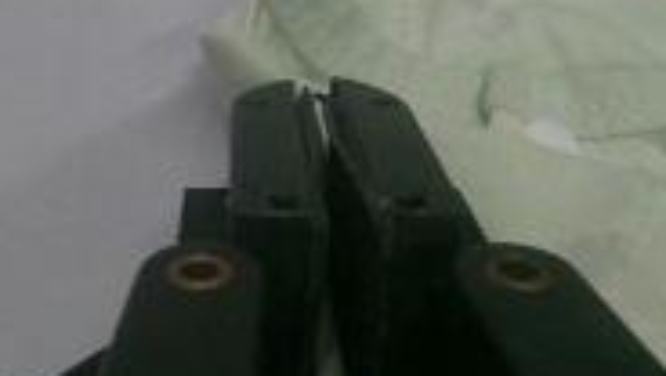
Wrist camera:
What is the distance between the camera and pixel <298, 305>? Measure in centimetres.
7.5 cm
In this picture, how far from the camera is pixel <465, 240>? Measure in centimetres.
7.6 cm
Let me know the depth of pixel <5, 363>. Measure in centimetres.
9.6 cm
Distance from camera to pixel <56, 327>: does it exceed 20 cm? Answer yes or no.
no
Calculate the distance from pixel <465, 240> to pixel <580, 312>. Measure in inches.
0.5 in
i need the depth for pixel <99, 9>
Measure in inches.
4.8 in
